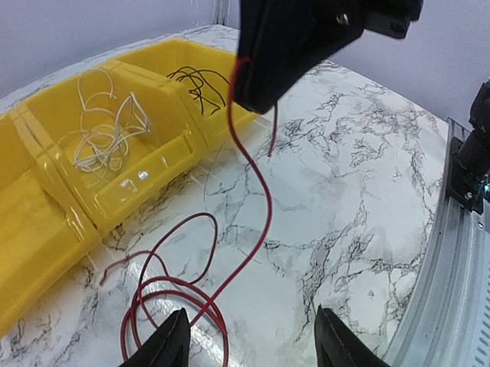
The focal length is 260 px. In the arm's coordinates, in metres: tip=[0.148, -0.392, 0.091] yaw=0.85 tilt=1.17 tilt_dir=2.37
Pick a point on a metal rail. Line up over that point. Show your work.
Metal rail: pixel (459, 275)
Where the gripper would land: (238, 347)
Offset right in the picture ≈ 0.232 m
Offset up in the picture ≈ 0.043 m
Picture right, in the arm's axes = (cos(yaw), sin(yaw)) = (cos(0.85), sin(0.85)) = (0.660, 0.751)
Picture up, in the arm's axes = (-sin(yaw), cos(yaw)) = (-0.751, 0.660)
Move = offset right × picture right + offset up × picture up = 0.232 × (0.660, 0.751) + 0.043 × (-0.751, 0.660) = (0.121, 0.203) m
Target = tip + move = (0.148, -0.392) + (0.121, 0.203) = (0.269, -0.189) m
Distance to move = √(0.121² + 0.203²) = 0.236 m
Lined up before moving (within 0.02 m)? 0.236 ≥ 0.02, so no
